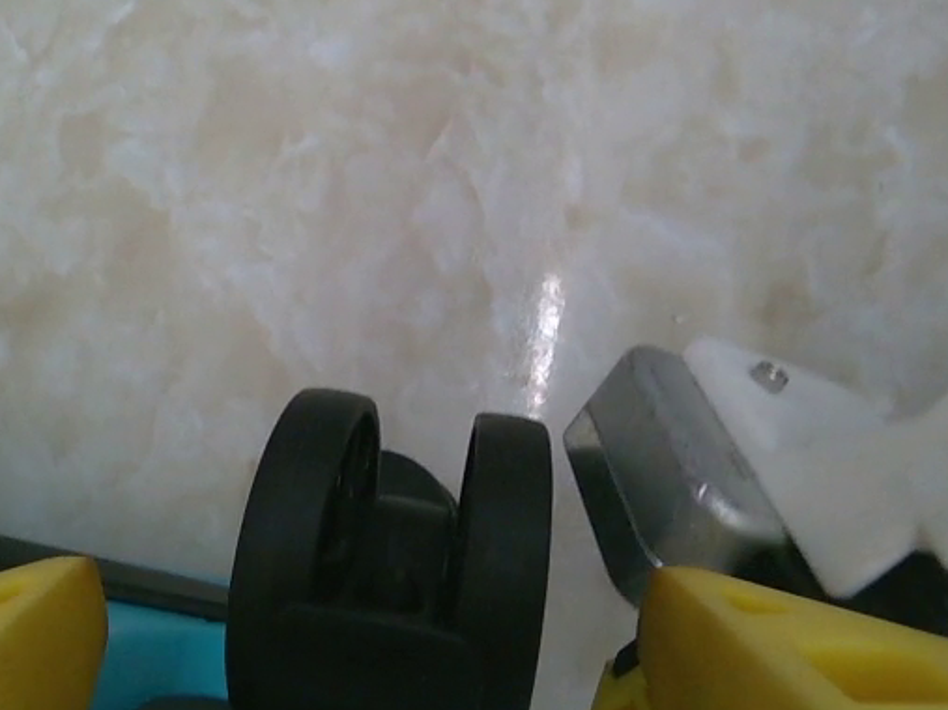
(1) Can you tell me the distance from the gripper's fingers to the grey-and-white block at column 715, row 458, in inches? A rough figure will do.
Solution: 2 in
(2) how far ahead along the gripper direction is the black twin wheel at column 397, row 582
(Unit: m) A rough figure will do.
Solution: 0.01 m
